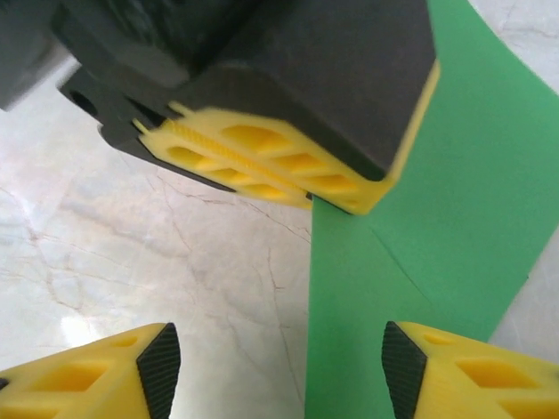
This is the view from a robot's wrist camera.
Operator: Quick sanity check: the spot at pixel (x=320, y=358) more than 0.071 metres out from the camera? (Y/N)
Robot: Y.
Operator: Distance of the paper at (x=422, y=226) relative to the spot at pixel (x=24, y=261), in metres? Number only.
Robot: 0.169
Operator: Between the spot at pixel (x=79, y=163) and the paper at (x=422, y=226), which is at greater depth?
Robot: spot at pixel (x=79, y=163)
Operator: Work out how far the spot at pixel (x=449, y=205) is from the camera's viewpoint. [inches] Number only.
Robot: 5.7
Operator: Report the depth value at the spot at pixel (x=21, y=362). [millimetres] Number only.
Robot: 134
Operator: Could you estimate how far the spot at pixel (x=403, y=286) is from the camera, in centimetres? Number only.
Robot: 13.4
